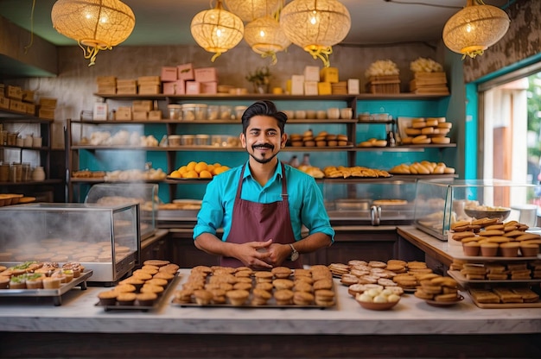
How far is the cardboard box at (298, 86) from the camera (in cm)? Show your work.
Endpoints: (297, 74), (297, 95)
True size: about 26.4 cm
Apparent size = 95 - 74 = 21 px
Focal length: about 470 px
Depth = focal length * true size / apparent size = 470 * 26.4 / 21 = 590.9 cm
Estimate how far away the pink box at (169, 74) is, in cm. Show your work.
Endpoints: (160, 74), (177, 74)
True size: about 22.1 cm
Apparent size = 177 - 160 = 17 px
Depth = focal length * true size / apparent size = 470 * 22.1 / 17 = 611.0 cm
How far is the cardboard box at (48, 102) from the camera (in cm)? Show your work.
Endpoints: (39, 101), (56, 103)
True size: about 24.1 cm
Apparent size = sqrt((56 - 39)^2 + (103 - 101)^2) = 17 px
Depth = focal length * true size / apparent size = 470 * 24.1 / 17 = 666.3 cm
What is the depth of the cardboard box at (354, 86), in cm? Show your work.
Endpoints: (353, 78), (353, 95)
True size: about 21.1 cm
Apparent size = 95 - 78 = 17 px
Depth = focal length * true size / apparent size = 470 * 21.1 / 17 = 583.4 cm
